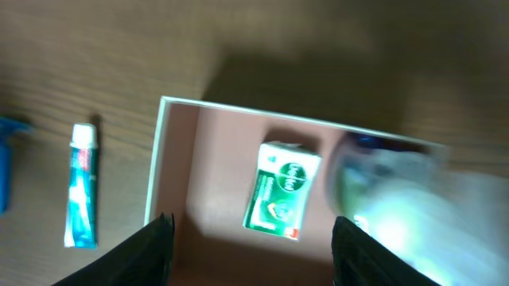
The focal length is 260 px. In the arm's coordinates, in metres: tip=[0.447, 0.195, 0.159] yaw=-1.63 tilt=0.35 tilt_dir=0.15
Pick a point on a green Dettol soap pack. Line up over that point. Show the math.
Green Dettol soap pack: pixel (289, 164)
Going straight down, the gripper lands at: (265, 166)
Offset right in the image ≈ 0.022 m
Offset up in the image ≈ 0.002 m
Image right, in the arm's axes = (cos(yaw), sin(yaw)) = (cos(-1.63), sin(-1.63)) = (-0.059, -0.998)
Image up, in the arm's axes = (-sin(yaw), cos(yaw)) = (0.998, -0.059)
Move = offset right × image right + offset up × image up = 0.022 × (-0.059, -0.998) + 0.002 × (0.998, -0.059) = (0.001, -0.022) m
Target = tip + move = (0.447, 0.195) + (0.001, -0.022) = (0.448, 0.173) m
Distance to move = √(0.001² + (-0.022)²) = 0.022 m
Lined up before moving (within 0.02 m)? 0.022 ≥ 0.02, so no
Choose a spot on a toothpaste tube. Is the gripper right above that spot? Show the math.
Toothpaste tube: pixel (80, 237)
Going straight down, the gripper lands at: (265, 166)
Offset right in the image ≈ -0.208 m
Offset up in the image ≈ -0.089 m
Image right, in the arm's axes = (cos(yaw), sin(yaw)) = (cos(-1.63), sin(-1.63)) = (-0.059, -0.998)
Image up, in the arm's axes = (-sin(yaw), cos(yaw)) = (0.998, -0.059)
Move = offset right × image right + offset up × image up = -0.208 × (-0.059, -0.998) + (-0.089) × (0.998, -0.059) = (-0.077, 0.213) m
Target = tip + move = (0.447, 0.195) + (-0.077, 0.213) = (0.370, 0.408) m
Distance to move = √((-0.077)² + 0.213²) = 0.226 m
Lined up (within 0.02 m)? 0.226 ≥ 0.02, so no
